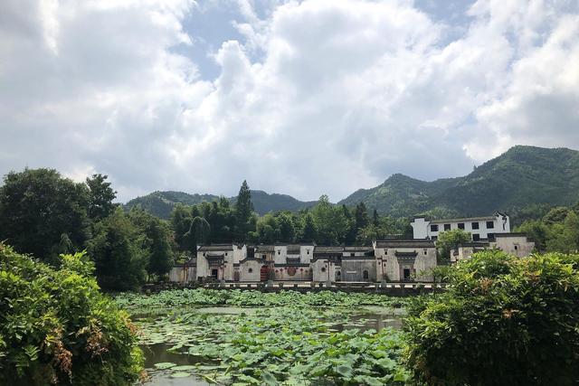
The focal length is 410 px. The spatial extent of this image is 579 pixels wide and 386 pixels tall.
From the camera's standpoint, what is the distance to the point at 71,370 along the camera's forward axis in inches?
190

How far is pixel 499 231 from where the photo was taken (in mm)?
61562

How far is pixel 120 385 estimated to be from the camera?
5359 mm

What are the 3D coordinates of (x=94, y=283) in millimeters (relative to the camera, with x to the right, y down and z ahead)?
(-2727, 1266, 5688)

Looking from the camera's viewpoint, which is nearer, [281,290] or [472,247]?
[281,290]

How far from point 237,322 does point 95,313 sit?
41.8ft

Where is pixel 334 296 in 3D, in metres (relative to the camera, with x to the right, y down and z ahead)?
(3.39, 7.80, 30.75)

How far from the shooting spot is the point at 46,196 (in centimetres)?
3225

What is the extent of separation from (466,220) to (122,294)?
52804mm

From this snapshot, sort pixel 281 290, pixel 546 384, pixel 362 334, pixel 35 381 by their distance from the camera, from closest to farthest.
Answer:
pixel 35 381, pixel 546 384, pixel 362 334, pixel 281 290

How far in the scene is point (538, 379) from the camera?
219 inches

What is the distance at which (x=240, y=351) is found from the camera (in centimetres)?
1059

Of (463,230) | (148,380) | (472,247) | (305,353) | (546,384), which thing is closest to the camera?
(546,384)

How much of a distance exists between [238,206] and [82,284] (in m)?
62.0

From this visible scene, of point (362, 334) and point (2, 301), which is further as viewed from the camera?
point (362, 334)

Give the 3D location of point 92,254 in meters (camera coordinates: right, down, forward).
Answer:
(-15.90, 4.97, 32.84)

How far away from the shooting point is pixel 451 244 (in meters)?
54.0

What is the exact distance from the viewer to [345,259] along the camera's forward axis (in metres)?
46.9

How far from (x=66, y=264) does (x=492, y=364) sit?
6.21 metres

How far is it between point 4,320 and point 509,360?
20.8 ft

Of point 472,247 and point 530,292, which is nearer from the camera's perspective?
point 530,292

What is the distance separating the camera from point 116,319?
5.44 meters

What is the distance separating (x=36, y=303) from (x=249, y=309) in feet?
67.2
